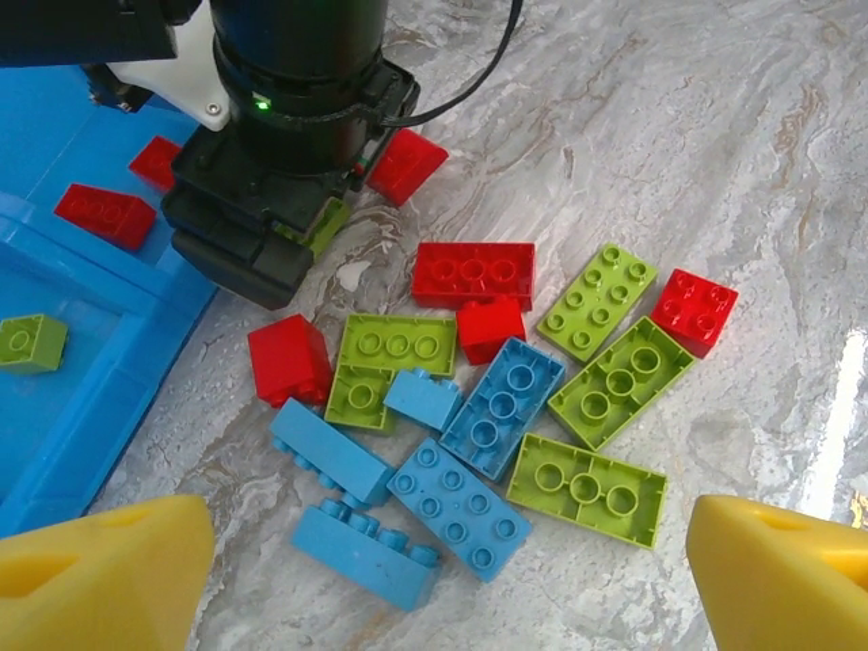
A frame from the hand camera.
If the square lime green brick at pixel (31, 339) and the light blue lego at pixel (436, 487) were accidentally swapped, on which side of the square lime green brick at pixel (31, 339) would the light blue lego at pixel (436, 487) then be, left or right?
left
If a text caption were centered exactly between the square lime green brick at pixel (31, 339) and the light blue lego at pixel (436, 487), on which side of the caption would the square lime green brick at pixel (31, 339) be: right or left?
left
